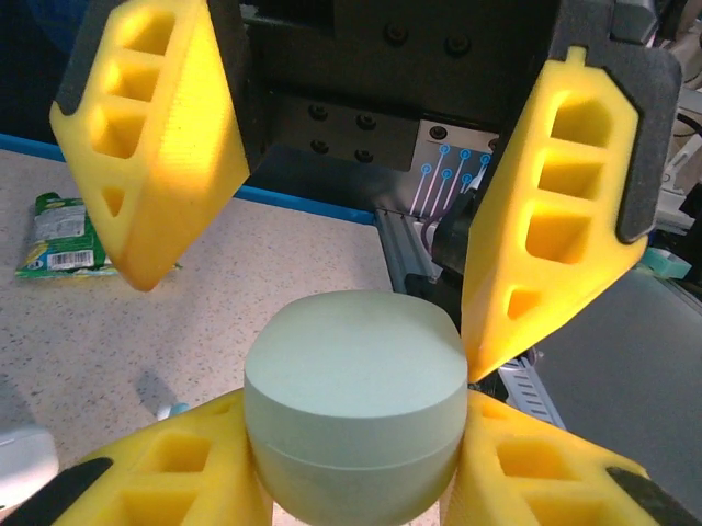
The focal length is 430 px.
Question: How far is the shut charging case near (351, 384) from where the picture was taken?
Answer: Approx. 6.5 centimeters.

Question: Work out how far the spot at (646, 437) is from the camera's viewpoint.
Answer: Approx. 40.9 centimeters.

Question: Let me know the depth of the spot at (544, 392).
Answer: Approx. 42.4 centimeters.

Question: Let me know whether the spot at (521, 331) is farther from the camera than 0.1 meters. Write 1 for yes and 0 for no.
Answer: 0

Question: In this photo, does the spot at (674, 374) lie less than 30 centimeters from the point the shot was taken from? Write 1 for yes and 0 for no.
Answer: 0

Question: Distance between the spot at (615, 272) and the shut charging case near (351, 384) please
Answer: Approx. 5.0 centimeters.

